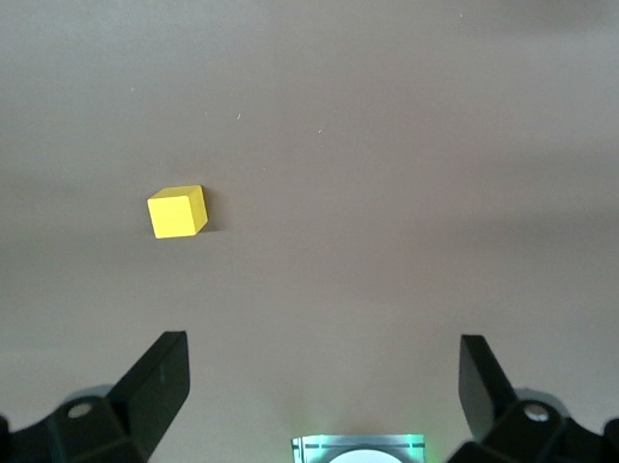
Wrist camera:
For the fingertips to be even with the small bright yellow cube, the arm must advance 377 mm.
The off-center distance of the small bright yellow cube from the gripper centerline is 198 mm left.
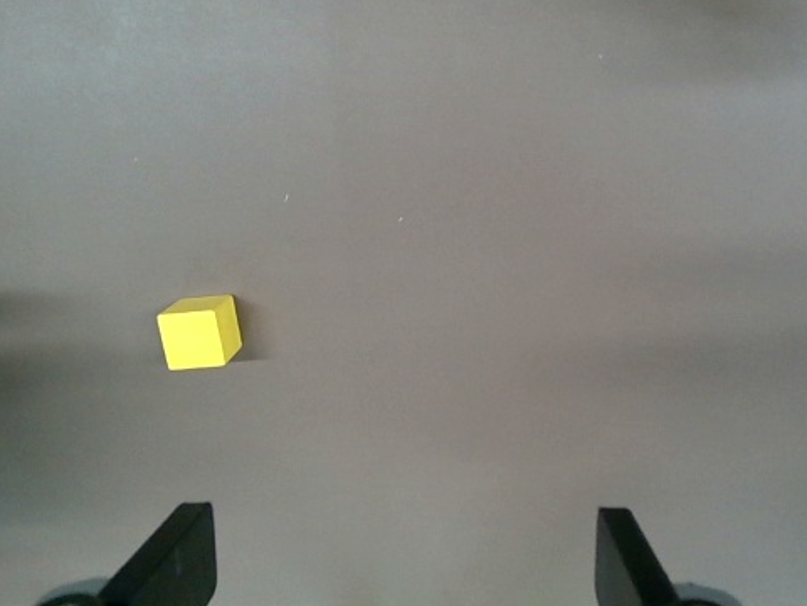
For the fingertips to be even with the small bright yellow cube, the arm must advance 376 mm.
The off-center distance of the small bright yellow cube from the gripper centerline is 197 mm left.
